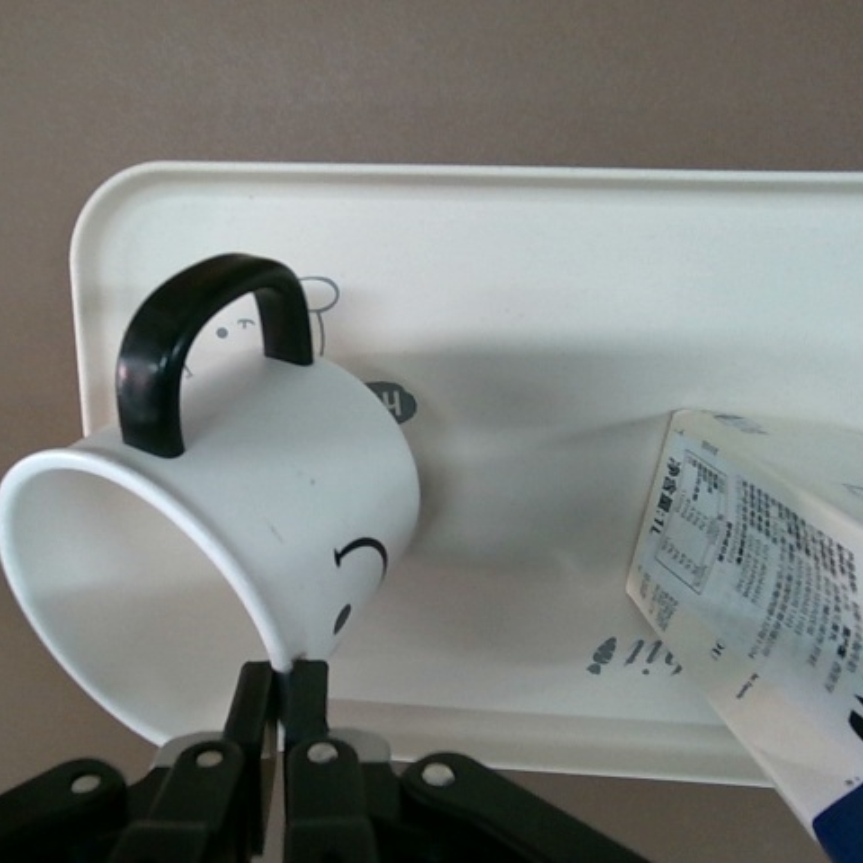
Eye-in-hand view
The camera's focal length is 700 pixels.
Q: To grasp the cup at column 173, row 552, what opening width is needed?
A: 2.8 in
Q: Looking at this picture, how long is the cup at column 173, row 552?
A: 4.1 in
